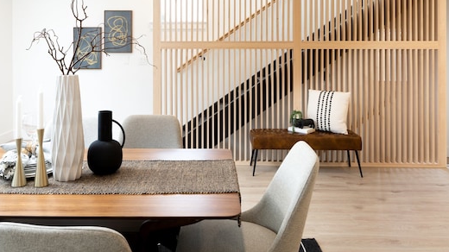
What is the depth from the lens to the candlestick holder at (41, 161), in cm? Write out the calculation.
Edges: (41, 128), (41, 187)
Physical size across the view ≈ 24.4 cm
Apparent size = 187 - 128 = 59 px
Focal length ≈ 430 px
Depth = focal length · physical size / apparent size = 430 · 24.4 / 59 = 177.8 cm
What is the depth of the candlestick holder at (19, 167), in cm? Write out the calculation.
Edges: (18, 137), (18, 187)
Physical size across the view ≈ 20.4 cm
Apparent size = 187 - 137 = 50 px
Depth = focal length · physical size / apparent size = 430 · 20.4 / 50 = 175.4 cm
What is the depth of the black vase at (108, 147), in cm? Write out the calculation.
Edges: (110, 110), (101, 175)
Physical size across the view ≈ 29.5 cm
Apparent size = √((110 - 101)² + (175 - 110)²) = 66 px
Depth = focal length · physical size / apparent size = 430 · 29.5 / 66 = 192.2 cm
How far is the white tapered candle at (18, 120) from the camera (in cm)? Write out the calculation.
Edges: (17, 98), (18, 138)
Physical size across the view ≈ 16.9 cm
Apparent size = √((18 - 17)² + (138 - 98)²) = 40 px
Depth = focal length · physical size / apparent size = 430 · 16.9 / 40 = 181.7 cm
